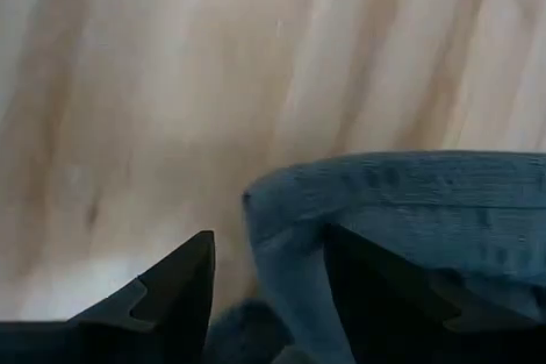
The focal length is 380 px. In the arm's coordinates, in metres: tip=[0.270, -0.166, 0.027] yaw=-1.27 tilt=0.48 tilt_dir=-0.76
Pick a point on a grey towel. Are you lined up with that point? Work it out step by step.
Grey towel: at (275, 236)
Spot straight below the gripper: (276, 242)
Gap right in the picture ≈ -0.005 m
Gap up in the picture ≈ 0.005 m
Picture right, in the arm's axes = (cos(yaw), sin(yaw)) = (cos(-1.27), sin(-1.27)) = (0.296, -0.955)
Picture up, in the arm's axes = (-sin(yaw), cos(yaw)) = (0.955, 0.296)
Move = gap right × picture right + gap up × picture up = -0.005 × (0.296, -0.955) + 0.005 × (0.955, 0.296) = (0.003, 0.006) m
New position = tip + move = (0.270, -0.166) + (0.003, 0.006) = (0.273, -0.160) m
Length of the move = √(0.003² + 0.006²) = 0.007 m
Lined up (within 0.02 m)? 0.007 < 0.02, so yes
